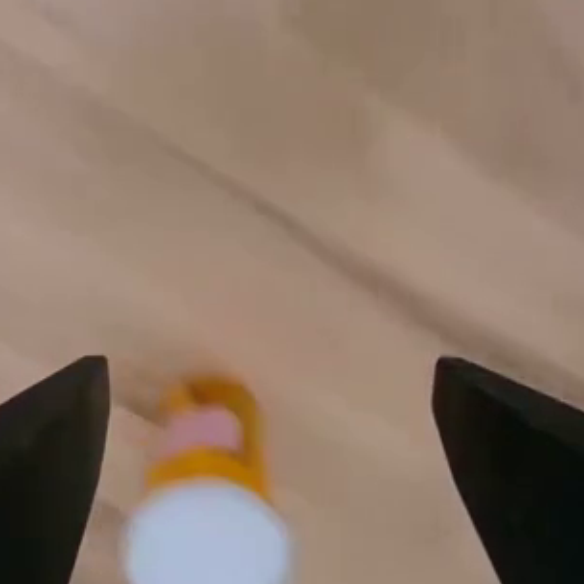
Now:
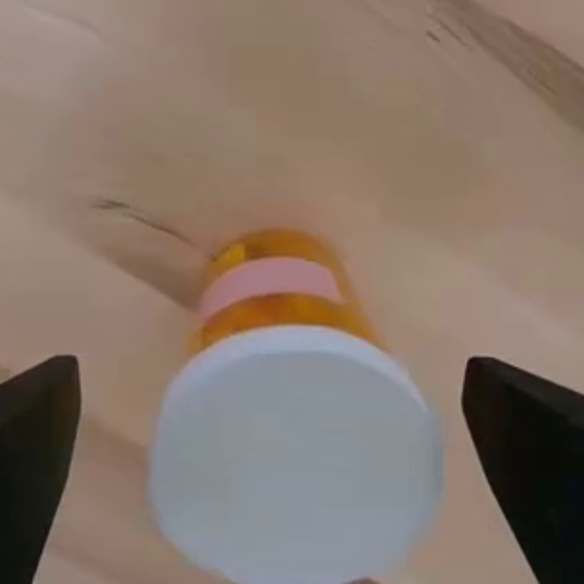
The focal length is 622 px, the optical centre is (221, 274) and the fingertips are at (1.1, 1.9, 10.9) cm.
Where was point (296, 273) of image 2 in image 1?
[219, 426]
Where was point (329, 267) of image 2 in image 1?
[241, 417]
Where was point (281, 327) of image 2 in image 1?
[203, 476]
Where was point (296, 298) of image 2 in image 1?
[215, 450]
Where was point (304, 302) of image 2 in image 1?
[219, 454]
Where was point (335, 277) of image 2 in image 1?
[242, 426]
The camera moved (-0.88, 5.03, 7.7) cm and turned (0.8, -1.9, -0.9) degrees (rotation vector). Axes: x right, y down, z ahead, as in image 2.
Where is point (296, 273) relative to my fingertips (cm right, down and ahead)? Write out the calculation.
Match in image 1: (219, 426)
Lens distortion: small
Corrected for the turn = (219, 426) rotated by (-0.8, 1.9, 0.9) degrees = (237, 435)
Parallax in y = 435 − 273 = 162 px
Pixels from centre = 435 − 274 = 161 px
Depth = (focal length × move down − pixels from centre × move ahead) / parallax = (622 × 5.03 − 161 × 7.7) / 162 = (3128.66 − 1239.7) / 162 = 1888.96 / 162 = 11.7 cm
Right of the camera = (x − centre x) × depth / focal length = (296 − 221) × 11.7 / 622 = 1.4 cm
Down from the camera = (y − centre y) × depth / focal length = (273 − 274) × 11.7 / 622 = 0.0 cm
Offset = (right, down, depth) − fingertips = (1.4, 0.0, 11.7) − (1.1, 1.9, 10.9) = (0.3, -1.9, 0.8) cm
Would the fingertips close on that exact spot? maybe
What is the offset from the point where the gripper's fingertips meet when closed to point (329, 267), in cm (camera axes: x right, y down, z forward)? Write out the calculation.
Match in image 1: (241, 417)
Lens distortion: small
Corrected for the turn = (241, 417) rotated by (-0.8, 1.9, 0.9) degrees = (259, 427)
Parallax in y = 427 − 267 = 160 px
Pixels from centre = 427 − 274 = 153 px
Depth = (focal length × move down − pixels from centre × move ahead) / parallax = (622 × 5.03 − 153 × 7.7) / 160 = (3128.66 − 1178.1) / 160 = 1950.56 / 160 = 12.2 cm
Right of the camera = (x − centre x) × depth / focal length = (329 − 221) × 12.2 / 622 = 2.1 cm
Down from the camera = (y − centre y) × depth / focal length = (267 − 274) × 12.2 / 622 = -0.1 cm
Offset = (right, down, depth) − fingertips = (2.1, -0.1, 12.2) − (1.1, 1.9, 10.9) = (1.0, -2.0, 1.3) cm
Would the fingertips close on that exact spot? no
